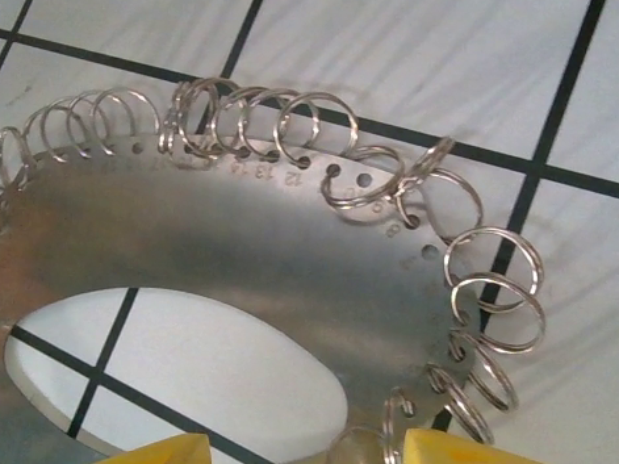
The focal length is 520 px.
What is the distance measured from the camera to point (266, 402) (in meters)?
0.14

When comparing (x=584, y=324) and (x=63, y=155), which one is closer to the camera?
(x=584, y=324)

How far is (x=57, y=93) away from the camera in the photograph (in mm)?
192

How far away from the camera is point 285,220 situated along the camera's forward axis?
0.497 feet

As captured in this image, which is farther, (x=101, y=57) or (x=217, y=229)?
(x=101, y=57)

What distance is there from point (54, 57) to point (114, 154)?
0.187 feet

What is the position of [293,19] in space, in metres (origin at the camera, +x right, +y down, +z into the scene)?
(-0.005, -0.068, 0.171)

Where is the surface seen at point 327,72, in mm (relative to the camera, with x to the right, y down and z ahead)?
(6, -49, 163)

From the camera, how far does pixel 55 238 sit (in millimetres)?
171

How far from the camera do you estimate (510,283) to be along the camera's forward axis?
0.414 ft

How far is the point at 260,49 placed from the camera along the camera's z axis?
0.564 ft

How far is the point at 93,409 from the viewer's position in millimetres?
154

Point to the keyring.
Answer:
[352,187]

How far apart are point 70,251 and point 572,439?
15.5 cm

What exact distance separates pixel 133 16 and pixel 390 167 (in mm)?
114

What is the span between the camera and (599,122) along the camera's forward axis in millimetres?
137

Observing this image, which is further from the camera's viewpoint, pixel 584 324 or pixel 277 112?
pixel 277 112
